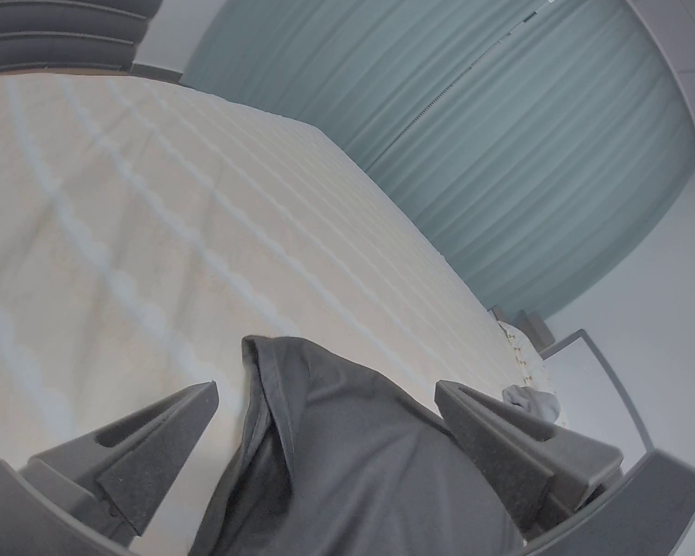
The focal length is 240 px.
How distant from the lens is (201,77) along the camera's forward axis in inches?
48.89

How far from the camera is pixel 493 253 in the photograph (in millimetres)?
1419

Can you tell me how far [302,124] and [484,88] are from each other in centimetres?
104.1

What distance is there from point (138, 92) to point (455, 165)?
1.435m

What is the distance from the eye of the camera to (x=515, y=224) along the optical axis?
1303 millimetres

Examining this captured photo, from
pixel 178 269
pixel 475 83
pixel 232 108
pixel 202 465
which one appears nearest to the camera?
pixel 202 465

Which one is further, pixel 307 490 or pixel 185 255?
pixel 185 255

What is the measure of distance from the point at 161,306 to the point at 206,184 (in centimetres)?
16.4

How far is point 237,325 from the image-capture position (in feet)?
0.538

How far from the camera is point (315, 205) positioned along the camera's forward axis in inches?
15.91

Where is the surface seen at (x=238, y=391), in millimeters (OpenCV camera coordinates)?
(-69, 74, 136)

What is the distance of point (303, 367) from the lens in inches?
6.56

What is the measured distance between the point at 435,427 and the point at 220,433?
9.51 inches

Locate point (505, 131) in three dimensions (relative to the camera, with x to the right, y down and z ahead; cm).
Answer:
(91.2, -81.4, 108.0)

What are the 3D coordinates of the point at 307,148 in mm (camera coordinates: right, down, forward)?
(-113, -383, 645)

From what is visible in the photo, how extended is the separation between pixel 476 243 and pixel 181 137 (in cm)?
156.9

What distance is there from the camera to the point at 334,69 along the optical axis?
111.2 cm

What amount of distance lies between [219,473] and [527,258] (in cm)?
182.0

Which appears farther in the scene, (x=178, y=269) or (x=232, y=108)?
(x=232, y=108)

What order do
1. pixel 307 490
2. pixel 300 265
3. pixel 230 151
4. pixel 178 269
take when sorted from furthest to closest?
pixel 230 151
pixel 300 265
pixel 178 269
pixel 307 490

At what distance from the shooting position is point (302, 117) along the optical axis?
1282 millimetres

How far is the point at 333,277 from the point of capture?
30.1 cm

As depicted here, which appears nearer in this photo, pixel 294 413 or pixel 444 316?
pixel 294 413
